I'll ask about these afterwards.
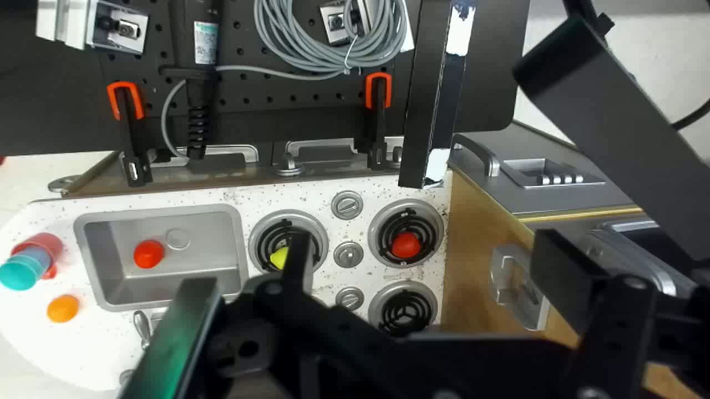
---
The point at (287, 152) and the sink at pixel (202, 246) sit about 9 inches from each other.
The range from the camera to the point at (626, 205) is 21 inches.
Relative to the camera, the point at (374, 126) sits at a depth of 18 inches.
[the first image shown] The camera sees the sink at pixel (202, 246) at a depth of 29 inches.
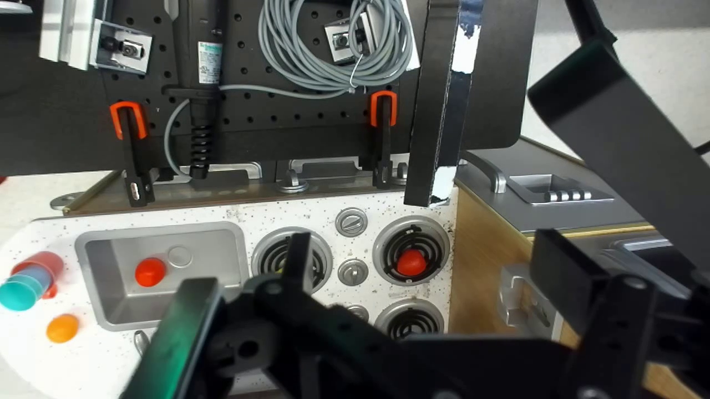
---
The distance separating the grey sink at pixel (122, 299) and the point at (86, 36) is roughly 20 inches.
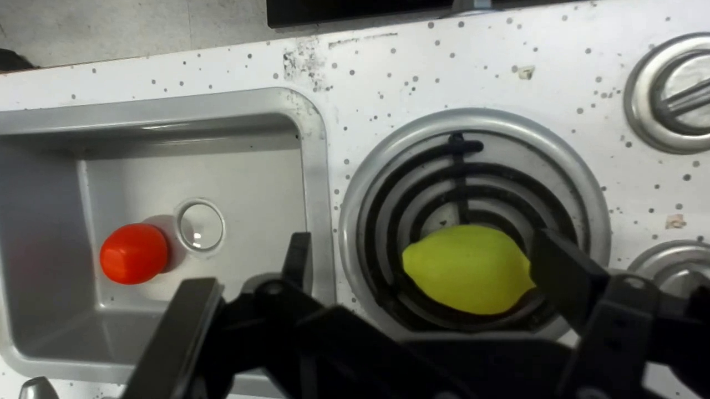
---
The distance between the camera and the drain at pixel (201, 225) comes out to 13 inches.
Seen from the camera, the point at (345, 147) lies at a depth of 9 inches.
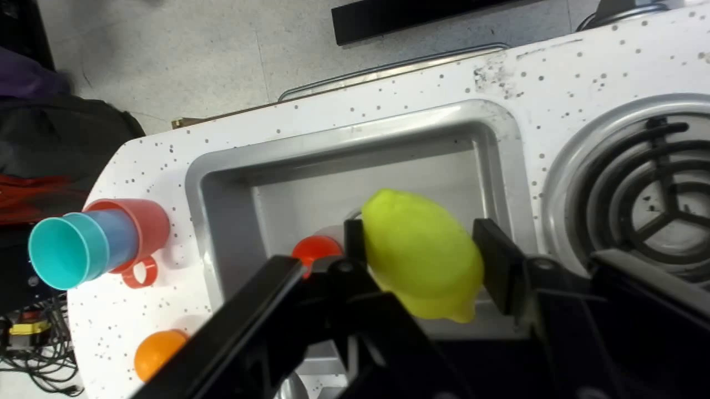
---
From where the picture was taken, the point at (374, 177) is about 14 inches away.
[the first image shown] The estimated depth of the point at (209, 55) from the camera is 16 inches.
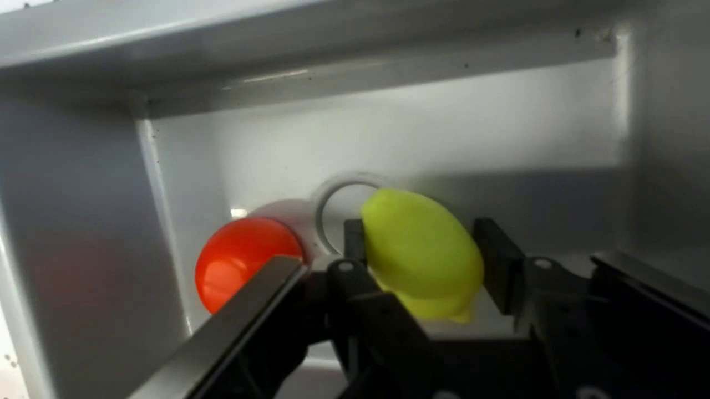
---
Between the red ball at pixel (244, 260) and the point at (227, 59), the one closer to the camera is the point at (227, 59).
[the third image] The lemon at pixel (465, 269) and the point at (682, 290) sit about 4 inches from each other.
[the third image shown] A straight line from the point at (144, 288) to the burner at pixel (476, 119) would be 12 inches long.
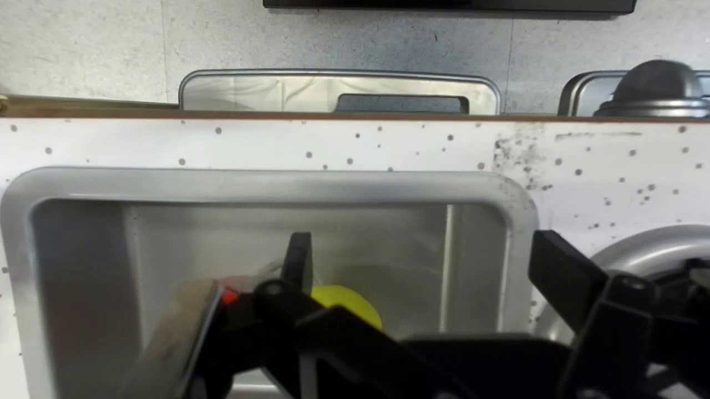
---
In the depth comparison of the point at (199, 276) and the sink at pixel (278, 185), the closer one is the sink at pixel (278, 185).
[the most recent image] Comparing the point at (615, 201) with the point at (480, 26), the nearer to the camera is the point at (615, 201).
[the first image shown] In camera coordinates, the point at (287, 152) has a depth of 27 inches.
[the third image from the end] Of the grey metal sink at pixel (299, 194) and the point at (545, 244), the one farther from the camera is the grey metal sink at pixel (299, 194).
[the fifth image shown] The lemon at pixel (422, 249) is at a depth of 6 inches.
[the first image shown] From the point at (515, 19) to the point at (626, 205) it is 11 inches.
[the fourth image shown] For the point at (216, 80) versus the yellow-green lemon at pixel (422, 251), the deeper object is the point at (216, 80).
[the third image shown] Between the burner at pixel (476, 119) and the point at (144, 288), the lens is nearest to the burner at pixel (476, 119).
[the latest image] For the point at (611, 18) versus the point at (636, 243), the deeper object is the point at (611, 18).
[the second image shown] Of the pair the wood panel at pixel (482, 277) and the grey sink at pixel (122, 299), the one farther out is the grey sink.
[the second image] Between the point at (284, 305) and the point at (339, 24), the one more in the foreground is the point at (284, 305).
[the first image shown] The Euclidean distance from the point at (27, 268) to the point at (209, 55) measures 16 inches.
